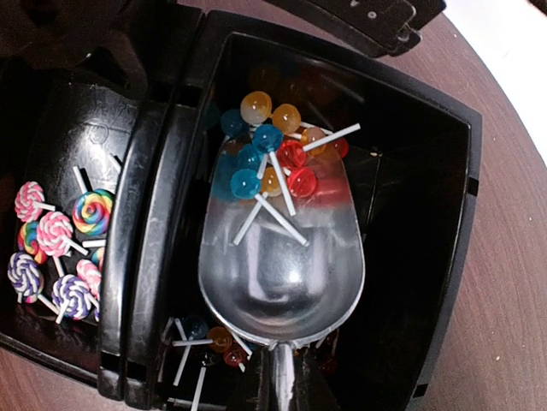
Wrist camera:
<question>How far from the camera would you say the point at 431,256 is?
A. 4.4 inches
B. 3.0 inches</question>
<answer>A</answer>
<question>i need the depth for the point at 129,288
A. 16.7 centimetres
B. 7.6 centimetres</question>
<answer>B</answer>
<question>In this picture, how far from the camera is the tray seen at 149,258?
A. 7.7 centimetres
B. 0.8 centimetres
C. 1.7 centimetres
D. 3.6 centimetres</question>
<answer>A</answer>
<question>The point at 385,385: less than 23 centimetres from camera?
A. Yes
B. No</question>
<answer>A</answer>
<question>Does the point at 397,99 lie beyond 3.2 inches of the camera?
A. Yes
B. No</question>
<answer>A</answer>
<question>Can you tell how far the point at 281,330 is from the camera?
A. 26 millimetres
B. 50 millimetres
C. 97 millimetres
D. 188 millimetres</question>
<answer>C</answer>
